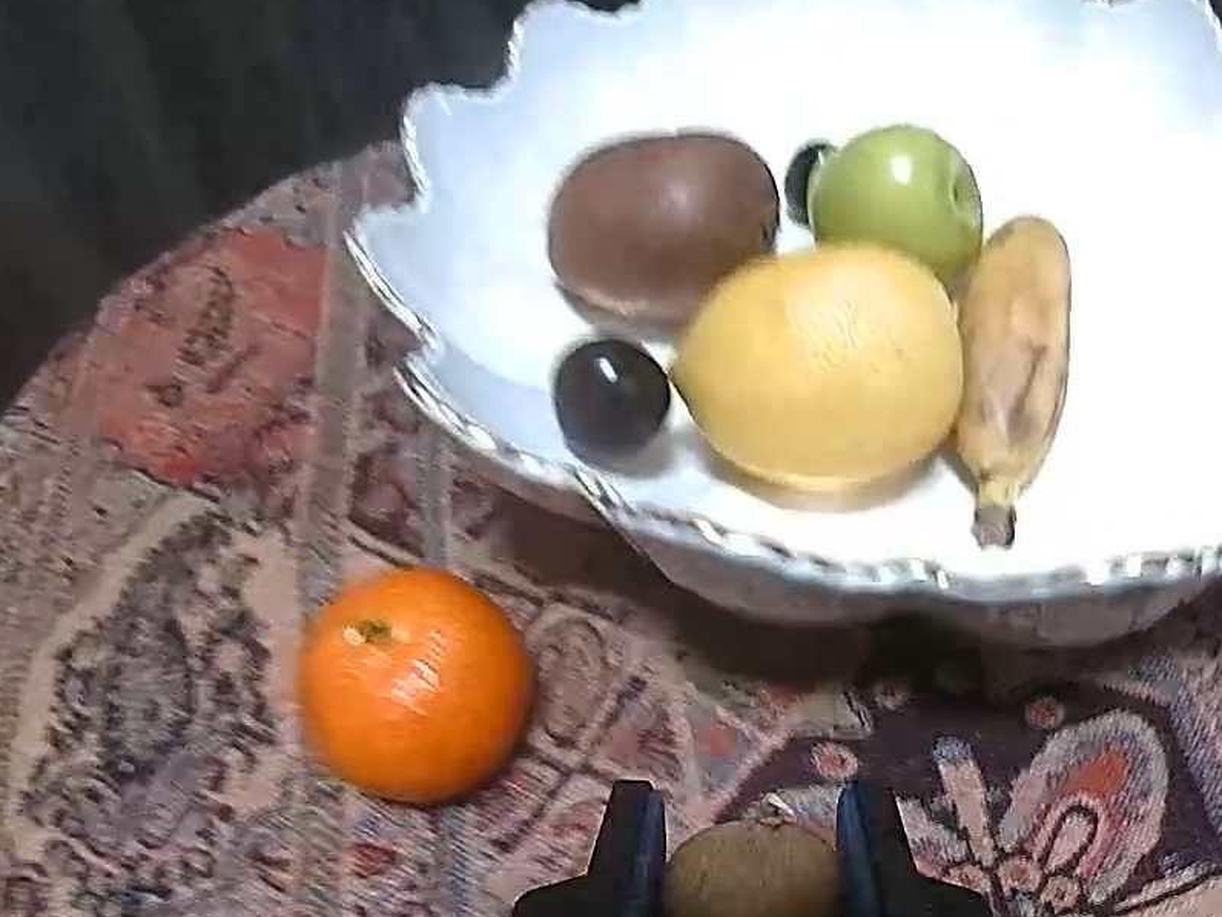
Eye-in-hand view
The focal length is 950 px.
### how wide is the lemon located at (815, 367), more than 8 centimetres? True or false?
false

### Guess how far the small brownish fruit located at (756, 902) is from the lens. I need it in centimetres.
10.9 centimetres

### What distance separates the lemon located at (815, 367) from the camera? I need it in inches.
7.3 inches

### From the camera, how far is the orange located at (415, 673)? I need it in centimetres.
17.0 centimetres

